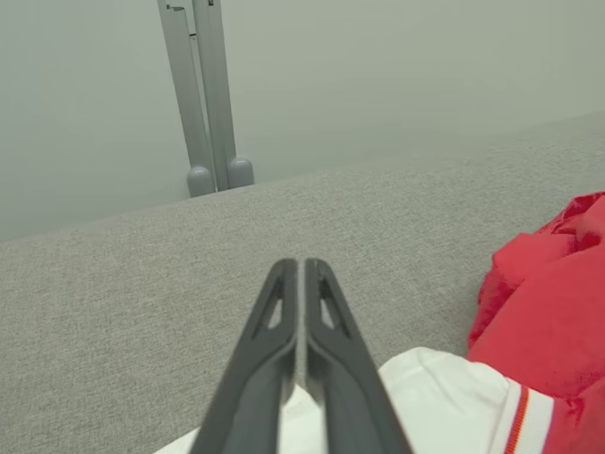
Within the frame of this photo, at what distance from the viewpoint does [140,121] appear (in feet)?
2.038

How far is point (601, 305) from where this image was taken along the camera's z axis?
20.6 cm

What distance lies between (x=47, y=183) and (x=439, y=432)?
627 mm

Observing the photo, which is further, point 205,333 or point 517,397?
point 205,333

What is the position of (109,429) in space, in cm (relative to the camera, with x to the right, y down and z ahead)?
(-9.6, 10.1, 20.9)

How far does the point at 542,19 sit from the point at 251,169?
59.9 centimetres

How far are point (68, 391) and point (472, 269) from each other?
0.854ft

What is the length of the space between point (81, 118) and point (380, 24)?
463 mm

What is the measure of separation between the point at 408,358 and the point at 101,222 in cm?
30.0

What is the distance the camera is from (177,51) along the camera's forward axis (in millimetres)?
595

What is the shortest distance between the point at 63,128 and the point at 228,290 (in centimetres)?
43.7

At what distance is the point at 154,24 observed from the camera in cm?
56.5

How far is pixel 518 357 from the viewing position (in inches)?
7.48

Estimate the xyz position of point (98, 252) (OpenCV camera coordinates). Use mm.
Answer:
(-155, 20, 327)

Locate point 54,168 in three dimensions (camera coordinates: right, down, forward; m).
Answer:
(-0.349, -0.082, 0.604)

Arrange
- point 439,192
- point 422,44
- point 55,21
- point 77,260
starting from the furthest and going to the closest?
point 422,44, point 55,21, point 439,192, point 77,260

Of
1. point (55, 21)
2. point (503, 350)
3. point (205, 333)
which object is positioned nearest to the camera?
point (503, 350)

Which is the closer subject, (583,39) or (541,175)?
(541,175)

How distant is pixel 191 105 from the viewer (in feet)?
2.105

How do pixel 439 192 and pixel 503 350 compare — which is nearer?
pixel 503 350

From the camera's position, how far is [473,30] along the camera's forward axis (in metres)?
0.772

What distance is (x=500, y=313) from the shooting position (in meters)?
0.209

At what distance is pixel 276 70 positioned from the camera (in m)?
0.665
